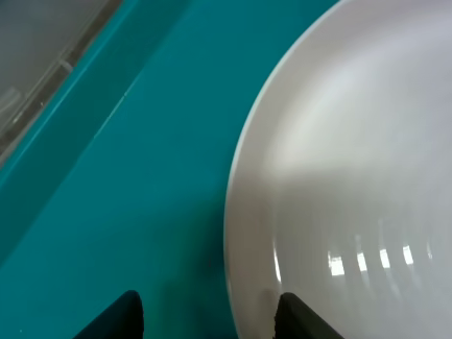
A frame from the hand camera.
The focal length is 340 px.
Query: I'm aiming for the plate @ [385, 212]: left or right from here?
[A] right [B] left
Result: [A]
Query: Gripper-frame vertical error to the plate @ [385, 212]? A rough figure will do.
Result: up 15 mm
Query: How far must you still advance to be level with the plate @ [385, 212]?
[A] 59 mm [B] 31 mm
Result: [B]
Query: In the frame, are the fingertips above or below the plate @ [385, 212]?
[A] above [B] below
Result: [B]
